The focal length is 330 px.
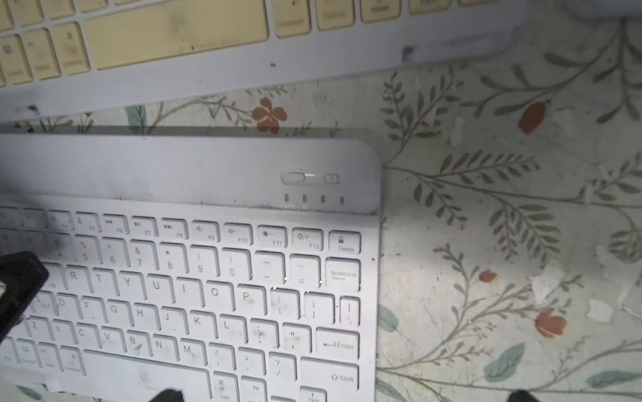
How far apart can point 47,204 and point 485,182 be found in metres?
0.217

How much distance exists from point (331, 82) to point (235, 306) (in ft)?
0.368

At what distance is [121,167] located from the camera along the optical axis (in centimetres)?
16.8

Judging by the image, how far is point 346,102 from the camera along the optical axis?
0.429 ft

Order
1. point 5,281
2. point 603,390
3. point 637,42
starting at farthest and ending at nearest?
point 5,281 → point 603,390 → point 637,42

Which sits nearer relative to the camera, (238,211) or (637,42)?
(637,42)

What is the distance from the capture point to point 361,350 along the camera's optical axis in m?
0.152

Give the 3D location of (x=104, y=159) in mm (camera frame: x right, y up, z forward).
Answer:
(-104, 18, 170)

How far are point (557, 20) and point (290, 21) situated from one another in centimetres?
9.2

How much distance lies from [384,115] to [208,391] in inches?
6.67

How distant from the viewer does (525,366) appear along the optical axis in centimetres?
13.2

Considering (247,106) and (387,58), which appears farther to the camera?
(247,106)

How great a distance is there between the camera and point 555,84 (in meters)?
0.109

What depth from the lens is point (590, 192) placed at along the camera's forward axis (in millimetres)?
112

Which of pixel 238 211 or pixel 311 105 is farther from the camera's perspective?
pixel 238 211

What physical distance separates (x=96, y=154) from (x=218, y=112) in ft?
0.229

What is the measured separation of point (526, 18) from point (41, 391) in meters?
0.330

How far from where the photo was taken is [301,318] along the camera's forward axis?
0.158m

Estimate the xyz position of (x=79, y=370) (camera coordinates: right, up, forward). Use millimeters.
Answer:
(-148, -98, 209)

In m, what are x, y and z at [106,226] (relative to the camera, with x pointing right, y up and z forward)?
(-0.109, -0.013, 0.178)

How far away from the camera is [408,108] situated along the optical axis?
4.92 inches

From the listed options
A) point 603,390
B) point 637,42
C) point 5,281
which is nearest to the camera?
point 637,42

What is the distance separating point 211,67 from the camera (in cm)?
14.3
